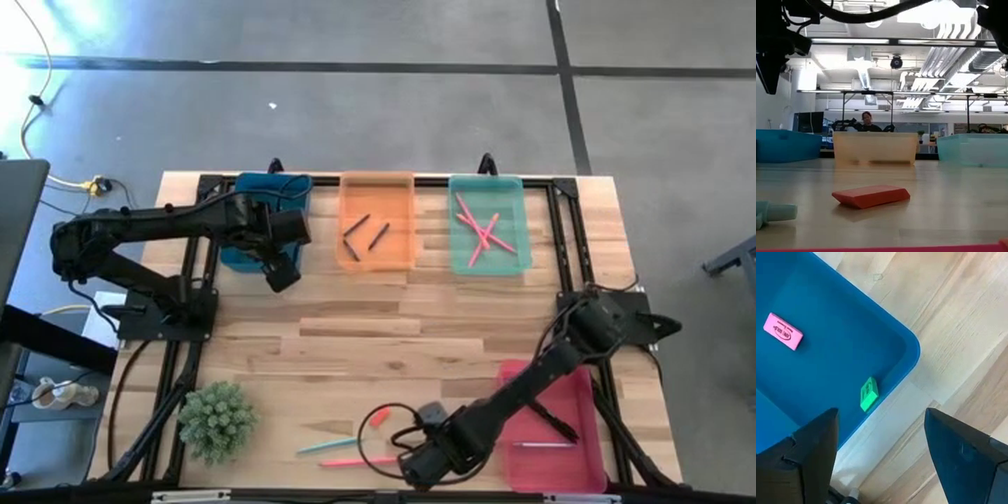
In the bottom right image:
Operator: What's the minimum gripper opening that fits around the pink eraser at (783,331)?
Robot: 2.1 centimeters.
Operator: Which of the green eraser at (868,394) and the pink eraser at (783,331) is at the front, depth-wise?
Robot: The green eraser.
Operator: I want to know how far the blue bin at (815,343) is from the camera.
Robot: 26.1 centimeters.
